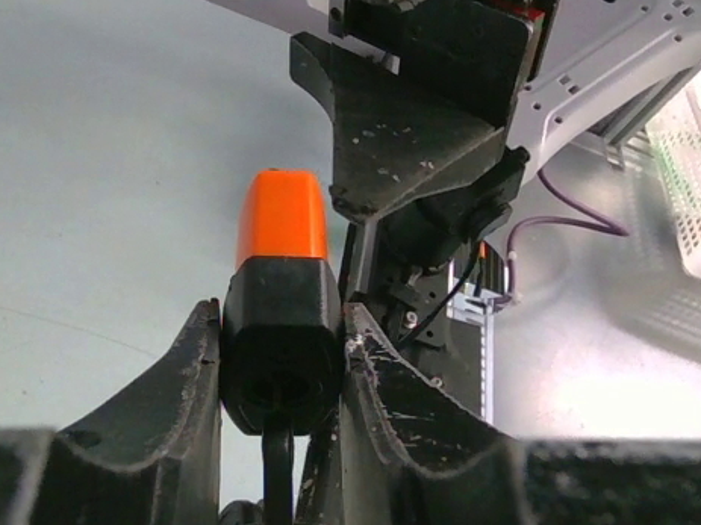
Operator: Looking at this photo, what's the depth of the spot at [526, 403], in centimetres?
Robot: 56.0 centimetres.
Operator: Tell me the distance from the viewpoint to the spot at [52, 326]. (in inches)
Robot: Depth: 17.3 inches.
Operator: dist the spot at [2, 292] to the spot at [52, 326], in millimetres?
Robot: Straight line: 43 millimetres.
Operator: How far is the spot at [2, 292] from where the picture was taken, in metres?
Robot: I'd say 0.439 metres.
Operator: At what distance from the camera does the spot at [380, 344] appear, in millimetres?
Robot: Roughly 118 millimetres.
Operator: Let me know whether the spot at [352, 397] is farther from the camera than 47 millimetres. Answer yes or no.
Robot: yes
